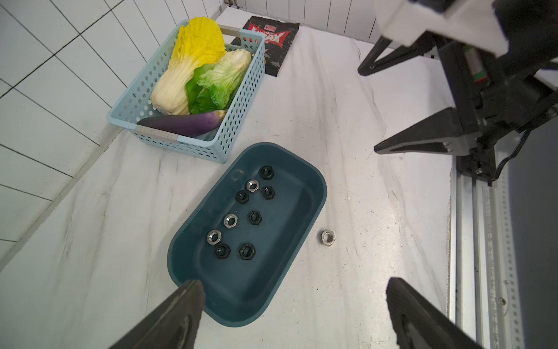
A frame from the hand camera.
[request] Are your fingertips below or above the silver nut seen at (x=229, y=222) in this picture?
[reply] Below
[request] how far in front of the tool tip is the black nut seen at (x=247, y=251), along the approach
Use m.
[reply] 0.176 m
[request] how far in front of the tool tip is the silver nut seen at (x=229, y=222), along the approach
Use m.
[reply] 0.212 m
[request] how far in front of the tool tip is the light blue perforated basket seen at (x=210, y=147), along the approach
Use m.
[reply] 0.254 m
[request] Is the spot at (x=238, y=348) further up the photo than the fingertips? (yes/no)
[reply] No
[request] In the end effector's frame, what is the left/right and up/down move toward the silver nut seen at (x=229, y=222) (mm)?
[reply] Left: 100 mm / down: 140 mm
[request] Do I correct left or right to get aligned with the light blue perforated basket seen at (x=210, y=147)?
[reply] Left
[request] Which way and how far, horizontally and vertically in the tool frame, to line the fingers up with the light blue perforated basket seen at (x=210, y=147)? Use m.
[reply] Left: 0.129 m / down: 0.024 m
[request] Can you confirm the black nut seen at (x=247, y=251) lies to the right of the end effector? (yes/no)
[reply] No
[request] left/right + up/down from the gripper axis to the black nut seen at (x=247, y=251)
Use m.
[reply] Left: 0.065 m / down: 0.168 m
